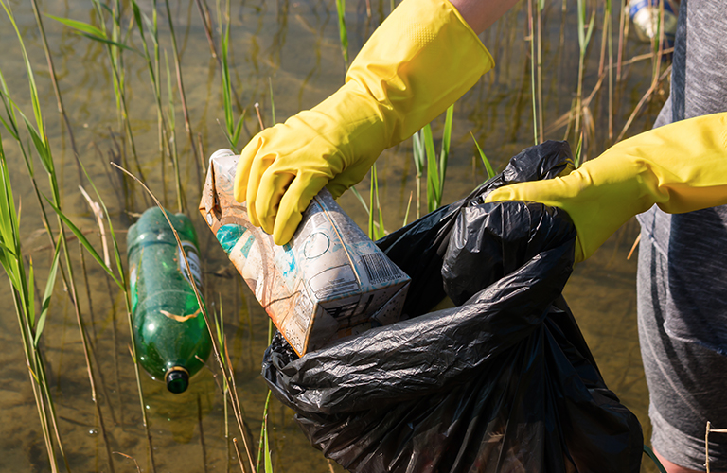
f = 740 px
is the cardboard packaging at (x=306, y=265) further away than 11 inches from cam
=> Yes
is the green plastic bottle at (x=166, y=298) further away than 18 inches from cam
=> Yes
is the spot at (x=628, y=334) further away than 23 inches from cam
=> Yes
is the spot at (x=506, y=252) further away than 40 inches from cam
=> No
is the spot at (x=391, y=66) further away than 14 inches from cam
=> Yes
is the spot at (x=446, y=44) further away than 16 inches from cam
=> Yes
